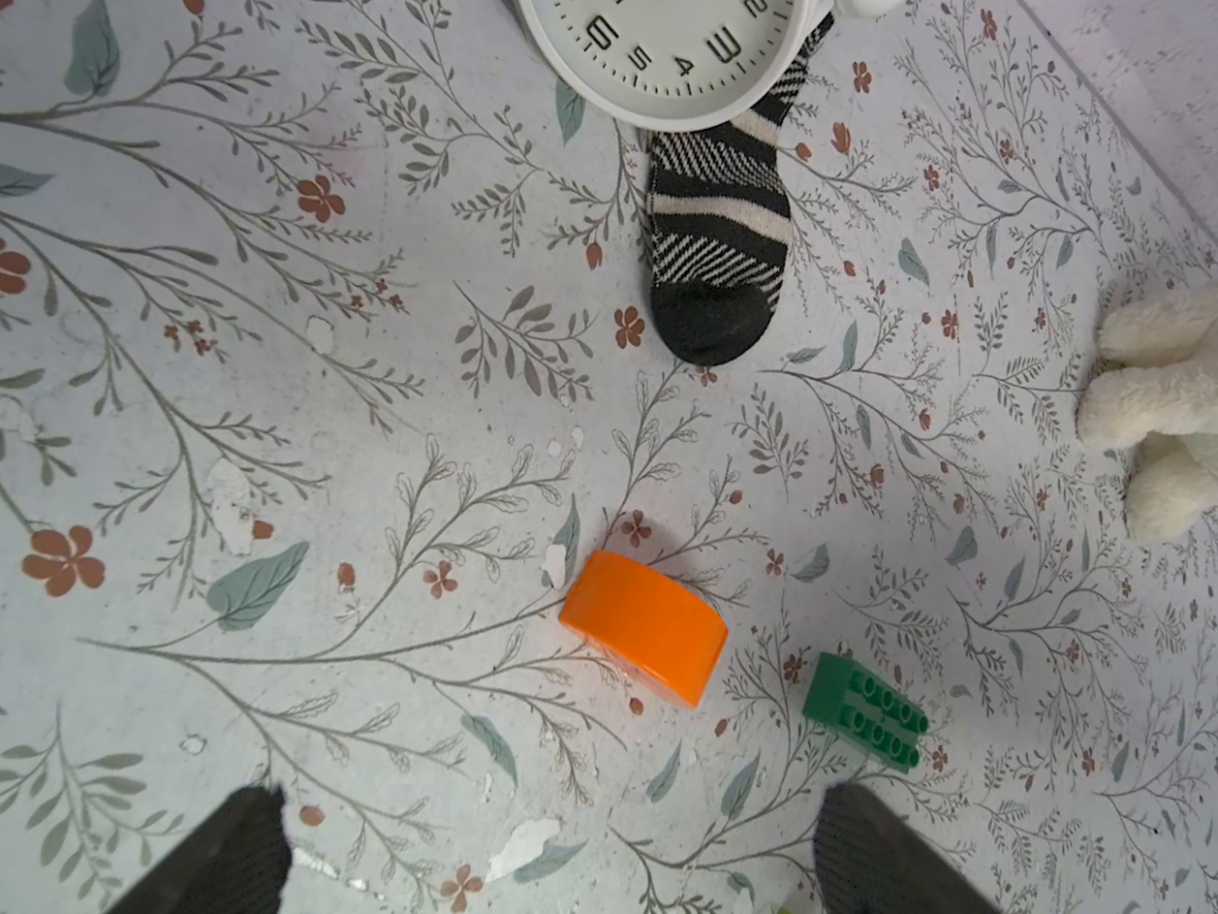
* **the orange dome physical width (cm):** 3
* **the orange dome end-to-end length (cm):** 6
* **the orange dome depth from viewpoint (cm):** 23
